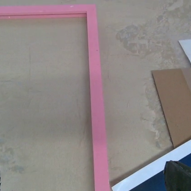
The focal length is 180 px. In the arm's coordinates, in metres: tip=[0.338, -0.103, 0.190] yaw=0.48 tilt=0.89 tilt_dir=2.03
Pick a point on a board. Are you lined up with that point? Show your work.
Board: pixel (179, 105)
Going straight down, the gripper lands at: (80, 185)
Error right in the picture ≈ 0.169 m
Error up in the picture ≈ 0.123 m
Picture right, in the arm's axes = (cos(yaw), sin(yaw)) = (cos(0.48), sin(0.48)) = (0.887, 0.462)
Picture up, in the arm's axes = (-sin(yaw), cos(yaw)) = (-0.462, 0.887)
Move = error right · picture right + error up · picture up = 0.169 · (0.887, 0.462) + 0.123 · (-0.462, 0.887) = (0.093, 0.187) m
New position = tip + move = (0.338, -0.103) + (0.093, 0.187) = (0.431, 0.084) m
Distance to move = √(0.093² + 0.187²) = 0.209 m
Lined up (within 0.02 m)? 0.209 ≥ 0.02, so no
